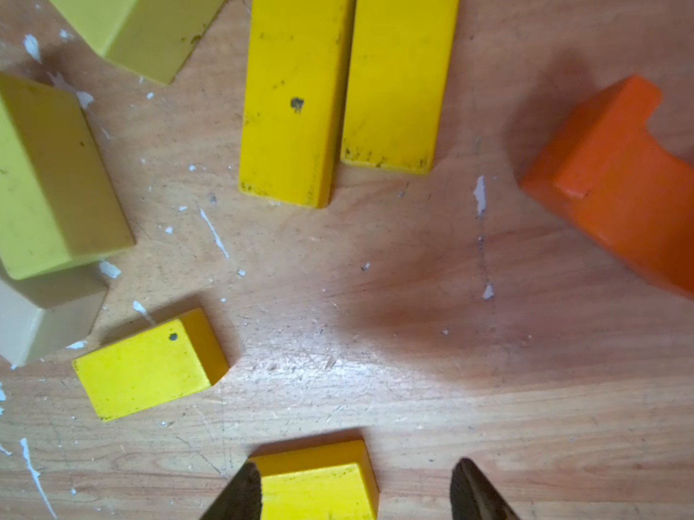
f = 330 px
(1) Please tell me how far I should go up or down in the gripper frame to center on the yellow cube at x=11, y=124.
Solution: 8.5 centimetres up
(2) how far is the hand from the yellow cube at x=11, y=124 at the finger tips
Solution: roughly 15.2 centimetres
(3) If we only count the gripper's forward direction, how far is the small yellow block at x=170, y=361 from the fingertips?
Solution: roughly 4.7 centimetres
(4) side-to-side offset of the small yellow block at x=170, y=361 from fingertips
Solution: 7.9 centimetres left
